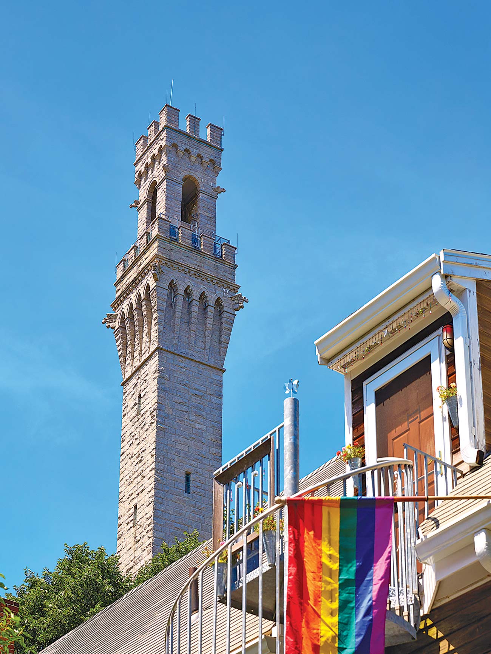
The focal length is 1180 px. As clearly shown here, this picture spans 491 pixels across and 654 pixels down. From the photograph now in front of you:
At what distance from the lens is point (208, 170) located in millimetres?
58406

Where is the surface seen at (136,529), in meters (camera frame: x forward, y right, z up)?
(47.81, -4.42, -8.16)

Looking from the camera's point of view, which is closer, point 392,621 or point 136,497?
point 392,621

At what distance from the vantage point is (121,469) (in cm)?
5153

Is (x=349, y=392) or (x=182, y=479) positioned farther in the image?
(x=182, y=479)

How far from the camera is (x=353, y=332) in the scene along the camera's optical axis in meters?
11.7

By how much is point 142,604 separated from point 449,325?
896cm

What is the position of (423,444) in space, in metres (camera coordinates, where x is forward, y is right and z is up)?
(10.76, 1.62, -1.07)

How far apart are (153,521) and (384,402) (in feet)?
118

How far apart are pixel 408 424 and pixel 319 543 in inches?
107

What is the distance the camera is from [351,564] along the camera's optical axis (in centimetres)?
849

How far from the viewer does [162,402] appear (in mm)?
49812

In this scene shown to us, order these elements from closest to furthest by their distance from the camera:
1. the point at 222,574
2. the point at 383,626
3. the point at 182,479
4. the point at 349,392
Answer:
the point at 383,626, the point at 222,574, the point at 349,392, the point at 182,479

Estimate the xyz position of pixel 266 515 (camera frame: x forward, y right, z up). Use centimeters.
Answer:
(877, 15, -140)

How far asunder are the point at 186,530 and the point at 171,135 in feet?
66.5

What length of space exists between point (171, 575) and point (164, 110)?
42.4 meters

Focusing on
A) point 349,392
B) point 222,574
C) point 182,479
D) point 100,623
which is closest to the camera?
point 222,574

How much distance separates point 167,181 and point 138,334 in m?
7.89

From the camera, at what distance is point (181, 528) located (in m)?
47.3

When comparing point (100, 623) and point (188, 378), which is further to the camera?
point (188, 378)

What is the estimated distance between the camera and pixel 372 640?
829 cm

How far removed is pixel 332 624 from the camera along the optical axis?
8.41 meters

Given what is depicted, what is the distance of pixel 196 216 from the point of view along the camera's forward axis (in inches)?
2247
